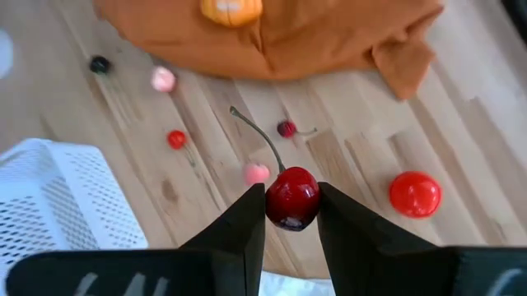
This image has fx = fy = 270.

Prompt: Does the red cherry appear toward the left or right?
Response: Left.

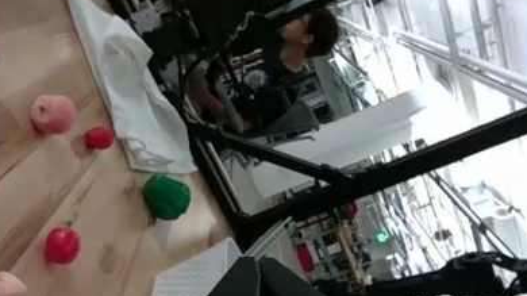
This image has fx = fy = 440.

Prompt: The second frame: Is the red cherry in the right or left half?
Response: Left.

